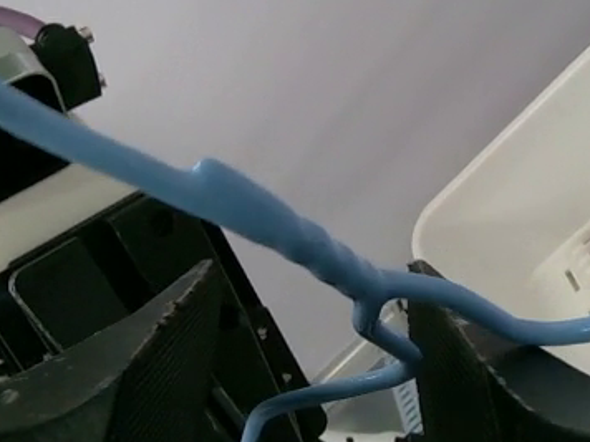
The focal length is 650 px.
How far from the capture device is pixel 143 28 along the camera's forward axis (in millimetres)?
609

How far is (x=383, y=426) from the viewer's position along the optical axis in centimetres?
79.0

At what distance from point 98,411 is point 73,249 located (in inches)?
4.58

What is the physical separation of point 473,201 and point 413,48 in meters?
0.166

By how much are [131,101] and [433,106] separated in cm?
31.5

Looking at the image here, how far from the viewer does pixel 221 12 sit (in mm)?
605

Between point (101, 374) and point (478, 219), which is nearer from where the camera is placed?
point (101, 374)

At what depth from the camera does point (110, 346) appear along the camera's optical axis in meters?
0.094

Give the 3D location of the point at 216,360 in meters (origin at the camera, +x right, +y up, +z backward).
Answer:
(-0.020, -0.036, -0.175)

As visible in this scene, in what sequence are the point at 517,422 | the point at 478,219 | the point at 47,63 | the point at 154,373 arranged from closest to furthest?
the point at 517,422
the point at 154,373
the point at 47,63
the point at 478,219

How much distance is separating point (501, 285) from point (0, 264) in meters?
0.552

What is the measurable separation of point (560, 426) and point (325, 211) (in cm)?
70.3

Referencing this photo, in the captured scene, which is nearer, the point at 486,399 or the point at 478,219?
the point at 486,399

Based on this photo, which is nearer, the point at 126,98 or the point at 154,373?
the point at 154,373

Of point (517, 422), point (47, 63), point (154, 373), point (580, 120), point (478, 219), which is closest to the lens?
point (517, 422)

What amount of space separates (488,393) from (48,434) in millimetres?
51

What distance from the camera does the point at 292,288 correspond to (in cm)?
83.3

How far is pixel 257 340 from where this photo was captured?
0.654 feet

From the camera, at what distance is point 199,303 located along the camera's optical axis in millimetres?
120

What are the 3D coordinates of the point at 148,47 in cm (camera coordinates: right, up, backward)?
(-14.0, 16.7, -62.0)

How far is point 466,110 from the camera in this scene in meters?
0.697

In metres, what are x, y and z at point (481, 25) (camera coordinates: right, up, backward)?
(0.189, 0.198, -0.638)

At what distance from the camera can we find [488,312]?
0.347ft
